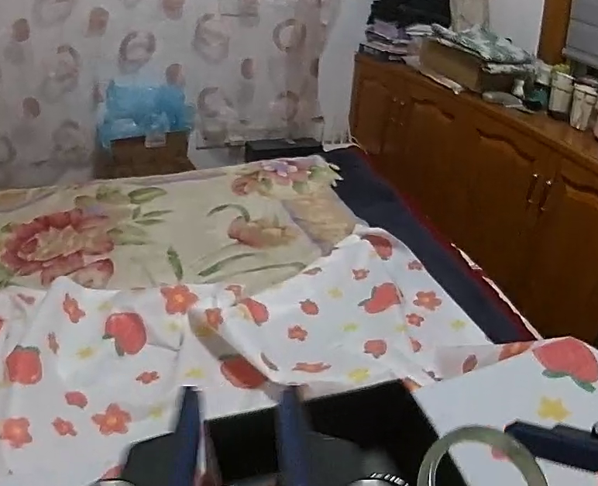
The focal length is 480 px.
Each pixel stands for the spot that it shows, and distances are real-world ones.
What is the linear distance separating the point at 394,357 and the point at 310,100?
164.3 centimetres

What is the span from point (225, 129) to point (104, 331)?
1.464 m

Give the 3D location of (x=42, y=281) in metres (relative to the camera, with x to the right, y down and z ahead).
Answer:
(-0.506, 0.071, 0.849)

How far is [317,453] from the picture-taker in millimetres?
95

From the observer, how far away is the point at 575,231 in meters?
1.257

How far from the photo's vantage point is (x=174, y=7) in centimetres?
171.4

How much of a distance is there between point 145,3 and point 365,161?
1.080 meters

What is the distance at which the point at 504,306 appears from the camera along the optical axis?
0.934 m

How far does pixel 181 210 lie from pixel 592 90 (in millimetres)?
1437

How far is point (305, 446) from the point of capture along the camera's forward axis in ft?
0.316

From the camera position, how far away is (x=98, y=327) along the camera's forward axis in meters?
0.726

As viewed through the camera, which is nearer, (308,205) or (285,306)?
(285,306)

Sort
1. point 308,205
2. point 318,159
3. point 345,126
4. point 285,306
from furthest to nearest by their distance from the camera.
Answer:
point 345,126
point 318,159
point 308,205
point 285,306

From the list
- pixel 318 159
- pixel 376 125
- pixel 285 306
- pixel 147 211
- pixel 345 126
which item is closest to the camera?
pixel 285 306

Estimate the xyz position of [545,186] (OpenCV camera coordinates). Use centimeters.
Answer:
(77.4, -18.7, 134.5)

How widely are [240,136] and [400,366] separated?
1600 millimetres

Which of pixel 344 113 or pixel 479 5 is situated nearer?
pixel 479 5

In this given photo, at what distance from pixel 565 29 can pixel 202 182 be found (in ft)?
5.139

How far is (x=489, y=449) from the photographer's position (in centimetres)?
30.9

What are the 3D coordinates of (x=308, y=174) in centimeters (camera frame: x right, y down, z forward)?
(3.0, -19.8, 136.8)

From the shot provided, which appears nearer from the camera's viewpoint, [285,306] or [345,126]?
[285,306]

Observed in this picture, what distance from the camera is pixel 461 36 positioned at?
1566mm

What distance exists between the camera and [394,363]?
26.50 inches
